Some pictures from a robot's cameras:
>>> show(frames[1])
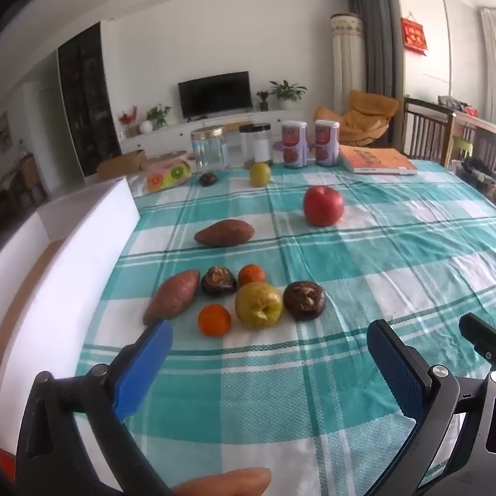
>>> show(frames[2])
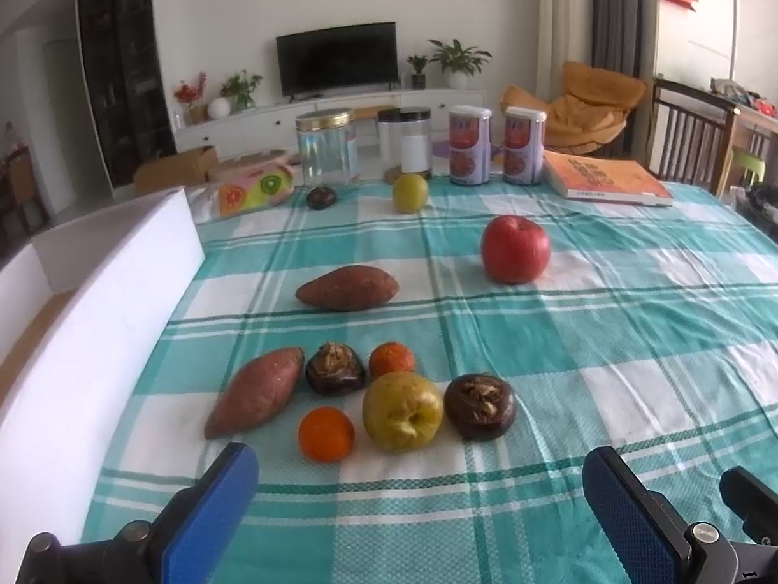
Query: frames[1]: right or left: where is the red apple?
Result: right
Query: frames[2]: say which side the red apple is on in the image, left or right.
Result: right
